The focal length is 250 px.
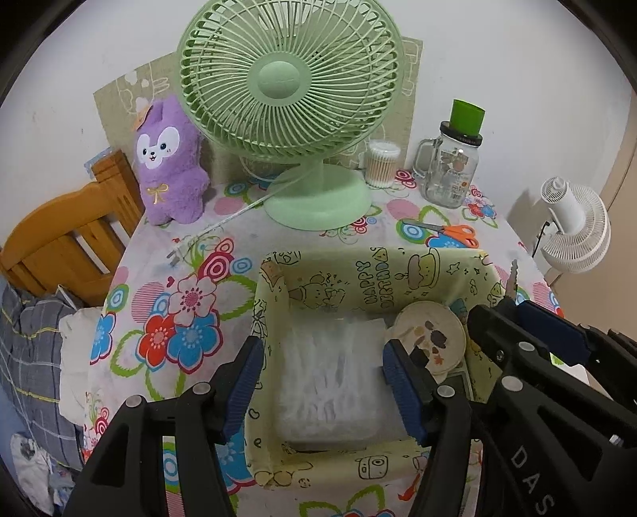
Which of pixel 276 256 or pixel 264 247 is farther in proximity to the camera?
pixel 264 247

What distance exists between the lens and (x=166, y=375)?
214 millimetres

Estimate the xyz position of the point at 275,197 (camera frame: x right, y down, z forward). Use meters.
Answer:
(-0.072, -0.125, 0.362)

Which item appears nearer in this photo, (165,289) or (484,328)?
(484,328)

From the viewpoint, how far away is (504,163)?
459 millimetres

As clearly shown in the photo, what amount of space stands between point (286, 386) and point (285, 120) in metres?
0.223

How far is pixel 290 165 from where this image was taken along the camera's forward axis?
1.388ft

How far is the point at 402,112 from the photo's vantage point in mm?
365

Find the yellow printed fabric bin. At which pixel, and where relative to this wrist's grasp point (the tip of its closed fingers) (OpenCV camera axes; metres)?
[382,270], offset (0.049, -0.041, 0.065)

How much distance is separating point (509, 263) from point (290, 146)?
35.5 cm

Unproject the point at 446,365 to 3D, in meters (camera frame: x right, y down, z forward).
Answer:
(0.109, 0.076, 0.183)

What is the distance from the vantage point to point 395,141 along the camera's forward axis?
1.359 feet

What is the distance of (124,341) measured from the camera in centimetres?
23.3

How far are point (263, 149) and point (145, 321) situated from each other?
9.95 inches

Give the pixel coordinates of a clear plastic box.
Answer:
(333, 378)

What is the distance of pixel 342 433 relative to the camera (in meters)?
0.160

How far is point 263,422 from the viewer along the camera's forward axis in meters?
0.117

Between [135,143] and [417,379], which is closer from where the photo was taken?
[417,379]

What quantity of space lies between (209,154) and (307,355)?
15.62 inches
